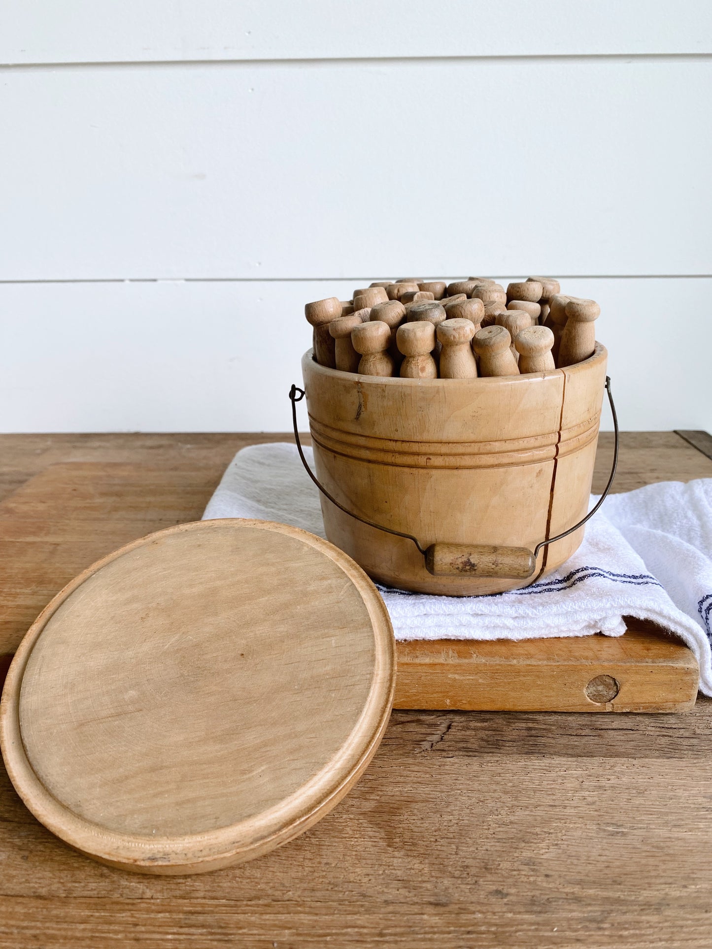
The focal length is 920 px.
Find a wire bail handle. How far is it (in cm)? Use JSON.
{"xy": [469, 552], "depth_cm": 55.1}
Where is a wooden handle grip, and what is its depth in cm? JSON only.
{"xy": [479, 561], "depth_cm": 54.9}
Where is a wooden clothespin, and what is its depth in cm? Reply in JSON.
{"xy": [556, 321], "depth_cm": 59.8}
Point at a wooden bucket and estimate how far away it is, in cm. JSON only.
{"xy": [456, 473], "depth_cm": 54.4}
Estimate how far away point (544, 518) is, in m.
0.57
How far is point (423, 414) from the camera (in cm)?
52.9
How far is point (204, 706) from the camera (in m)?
0.48
